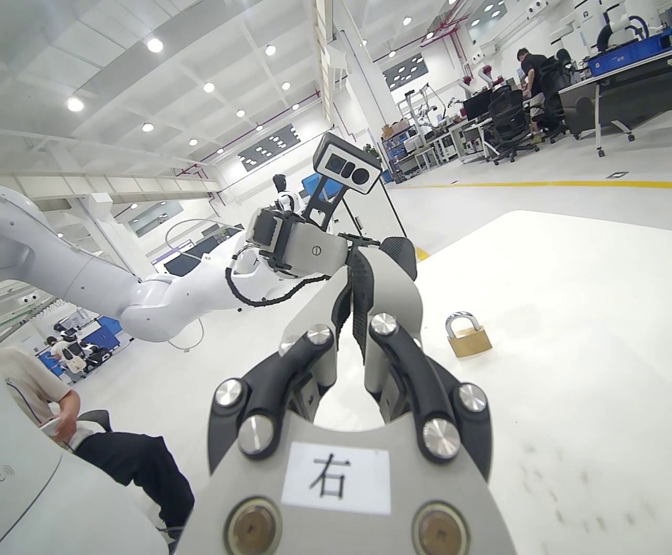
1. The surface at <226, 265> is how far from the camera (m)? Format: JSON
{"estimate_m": 0.40}
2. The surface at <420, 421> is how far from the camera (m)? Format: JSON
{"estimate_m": 0.07}
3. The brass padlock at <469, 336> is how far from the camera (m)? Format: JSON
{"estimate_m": 0.32}
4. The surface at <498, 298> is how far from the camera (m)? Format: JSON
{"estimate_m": 0.39}
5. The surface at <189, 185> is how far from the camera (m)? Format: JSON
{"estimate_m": 6.10}
